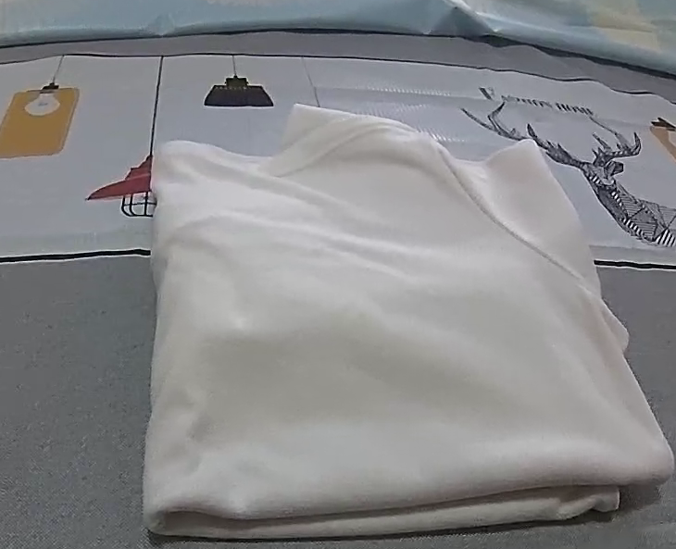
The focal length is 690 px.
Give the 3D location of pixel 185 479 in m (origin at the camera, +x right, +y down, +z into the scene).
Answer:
(-0.059, 0.079, 0.255)

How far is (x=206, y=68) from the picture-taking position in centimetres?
61.3

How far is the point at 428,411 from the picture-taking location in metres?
0.286

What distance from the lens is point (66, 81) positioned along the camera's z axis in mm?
572

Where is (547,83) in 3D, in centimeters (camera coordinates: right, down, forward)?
(22.2, -20.9, 69.6)

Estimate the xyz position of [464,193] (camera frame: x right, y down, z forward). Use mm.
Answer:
(73, -49, 397)

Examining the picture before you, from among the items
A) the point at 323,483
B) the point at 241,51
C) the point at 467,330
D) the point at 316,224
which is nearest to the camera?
the point at 323,483

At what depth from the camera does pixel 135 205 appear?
1.413 feet

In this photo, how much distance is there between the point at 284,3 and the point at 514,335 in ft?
1.772

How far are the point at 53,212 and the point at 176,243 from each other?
0.136 m

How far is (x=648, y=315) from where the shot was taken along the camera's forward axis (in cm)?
41.6

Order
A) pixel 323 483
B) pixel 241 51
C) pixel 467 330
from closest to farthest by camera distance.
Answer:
1. pixel 323 483
2. pixel 467 330
3. pixel 241 51

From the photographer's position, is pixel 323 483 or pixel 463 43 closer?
pixel 323 483

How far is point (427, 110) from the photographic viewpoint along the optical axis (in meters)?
0.595

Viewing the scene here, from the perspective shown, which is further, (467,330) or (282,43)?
(282,43)

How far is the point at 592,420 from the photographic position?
0.292 meters

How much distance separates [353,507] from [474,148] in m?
0.366

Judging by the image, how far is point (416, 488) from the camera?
0.266m

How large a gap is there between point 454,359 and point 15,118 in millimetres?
414

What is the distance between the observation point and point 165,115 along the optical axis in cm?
53.2

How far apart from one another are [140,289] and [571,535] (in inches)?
10.03

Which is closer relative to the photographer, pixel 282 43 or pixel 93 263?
pixel 93 263

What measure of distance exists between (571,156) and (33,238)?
432mm
